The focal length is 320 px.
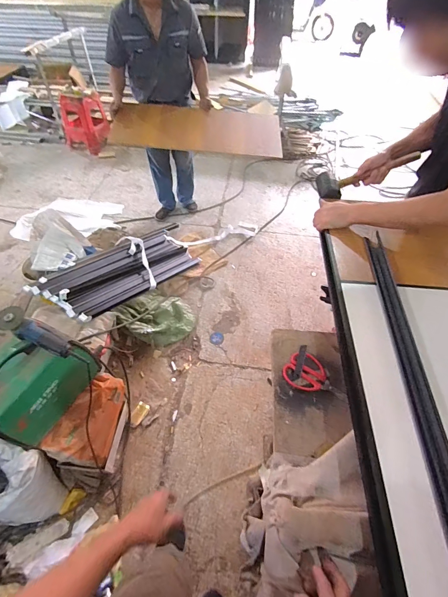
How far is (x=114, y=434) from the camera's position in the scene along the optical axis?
1.384 meters

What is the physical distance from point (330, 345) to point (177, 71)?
193.5 cm

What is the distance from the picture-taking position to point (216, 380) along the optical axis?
1.724m

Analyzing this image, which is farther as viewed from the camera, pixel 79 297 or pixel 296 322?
pixel 296 322

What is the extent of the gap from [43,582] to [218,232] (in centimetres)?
236.2

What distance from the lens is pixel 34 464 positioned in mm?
1128

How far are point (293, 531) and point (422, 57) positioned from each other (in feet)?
3.566

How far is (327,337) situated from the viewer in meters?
0.873

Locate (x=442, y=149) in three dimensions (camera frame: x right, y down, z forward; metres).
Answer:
(0.630, -0.429, 0.916)

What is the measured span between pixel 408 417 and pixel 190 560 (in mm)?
1095

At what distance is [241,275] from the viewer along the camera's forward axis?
2.252 m

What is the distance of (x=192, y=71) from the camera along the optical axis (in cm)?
199.0

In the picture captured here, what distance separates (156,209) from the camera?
273.8cm

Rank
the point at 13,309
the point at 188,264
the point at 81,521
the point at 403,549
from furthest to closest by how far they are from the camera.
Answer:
the point at 188,264
the point at 81,521
the point at 13,309
the point at 403,549

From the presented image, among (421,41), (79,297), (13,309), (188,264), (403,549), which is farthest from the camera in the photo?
(188,264)

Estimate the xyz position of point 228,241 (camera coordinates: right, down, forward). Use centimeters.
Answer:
(3.4, -45.1, 249.7)

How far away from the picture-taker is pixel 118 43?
179.1cm

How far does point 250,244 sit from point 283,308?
66.8 cm

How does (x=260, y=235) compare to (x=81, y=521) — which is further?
(x=260, y=235)

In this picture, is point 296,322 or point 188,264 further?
point 188,264

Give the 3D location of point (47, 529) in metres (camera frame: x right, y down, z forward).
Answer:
(-0.680, 0.889, 1.224)

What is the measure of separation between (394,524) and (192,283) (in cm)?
181.3

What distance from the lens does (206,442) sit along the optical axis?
152.4 cm
